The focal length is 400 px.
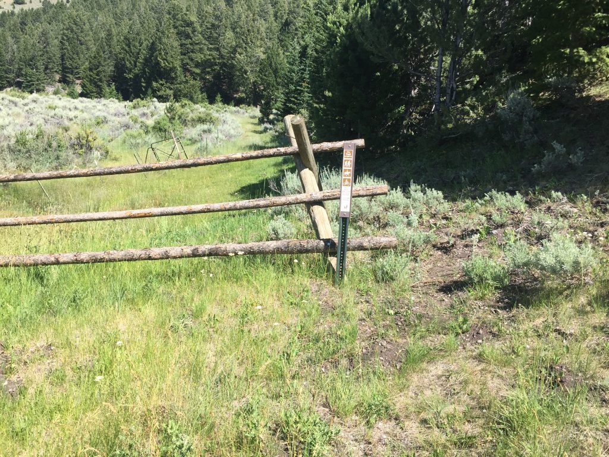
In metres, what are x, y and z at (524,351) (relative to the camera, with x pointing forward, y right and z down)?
(2.73, 1.49, 0.83)

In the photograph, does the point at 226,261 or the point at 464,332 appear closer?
the point at 464,332

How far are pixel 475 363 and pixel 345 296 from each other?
132cm

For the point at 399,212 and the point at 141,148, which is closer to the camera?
the point at 399,212

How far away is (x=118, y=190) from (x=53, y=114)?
62.3ft

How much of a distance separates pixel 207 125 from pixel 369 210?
22.5m

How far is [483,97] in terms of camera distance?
8273mm

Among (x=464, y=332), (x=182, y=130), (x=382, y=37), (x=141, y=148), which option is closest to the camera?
(x=464, y=332)

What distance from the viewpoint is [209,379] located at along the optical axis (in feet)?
8.57

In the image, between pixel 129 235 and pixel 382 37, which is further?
pixel 382 37

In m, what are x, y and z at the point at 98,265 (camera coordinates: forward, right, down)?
(4.27, -2.19, 0.39)

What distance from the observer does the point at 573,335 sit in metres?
2.84

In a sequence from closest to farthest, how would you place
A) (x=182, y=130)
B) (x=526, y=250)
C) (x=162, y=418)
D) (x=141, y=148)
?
(x=162, y=418), (x=526, y=250), (x=141, y=148), (x=182, y=130)

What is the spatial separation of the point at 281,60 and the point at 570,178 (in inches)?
1605

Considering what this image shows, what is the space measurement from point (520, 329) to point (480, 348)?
0.39 meters

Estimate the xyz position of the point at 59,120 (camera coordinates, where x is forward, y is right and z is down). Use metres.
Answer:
(23.98, -14.62, -6.43)

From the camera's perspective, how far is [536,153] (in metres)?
7.20

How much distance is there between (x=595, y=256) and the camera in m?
3.84

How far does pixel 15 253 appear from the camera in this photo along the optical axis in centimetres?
489

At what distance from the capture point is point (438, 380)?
104 inches

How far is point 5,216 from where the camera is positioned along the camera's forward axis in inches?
281

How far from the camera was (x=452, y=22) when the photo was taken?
8266 millimetres

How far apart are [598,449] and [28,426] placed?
2954 mm
